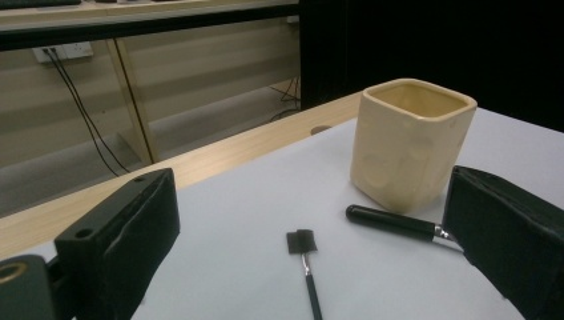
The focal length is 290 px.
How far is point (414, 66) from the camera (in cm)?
88.2
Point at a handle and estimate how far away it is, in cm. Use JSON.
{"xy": [315, 308], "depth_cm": 21.1}
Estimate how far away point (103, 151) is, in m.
1.43
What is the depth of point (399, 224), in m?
0.26
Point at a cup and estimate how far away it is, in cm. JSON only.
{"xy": [411, 167], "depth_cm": 25.1}
